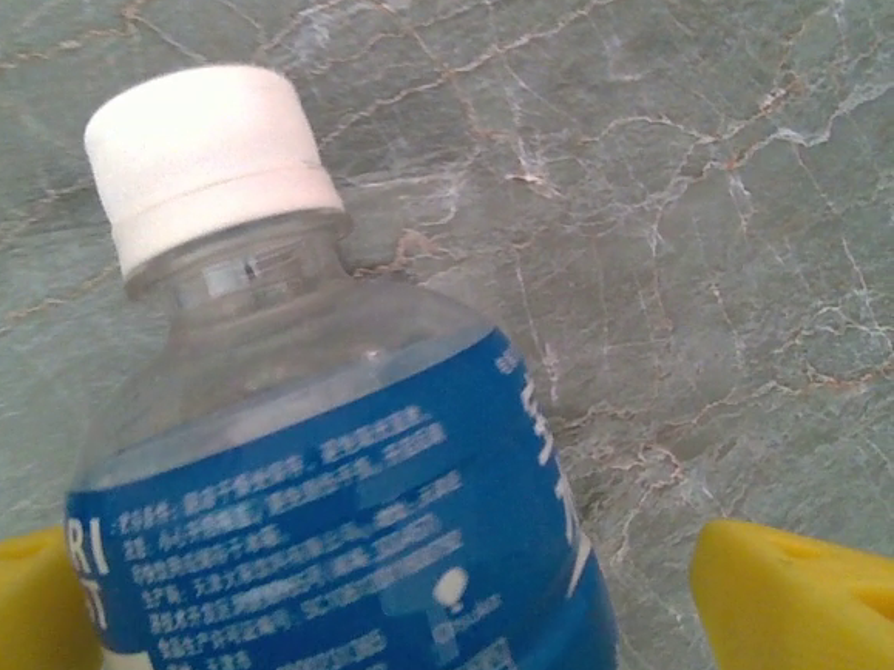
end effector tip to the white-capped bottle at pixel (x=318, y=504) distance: 34 millimeters
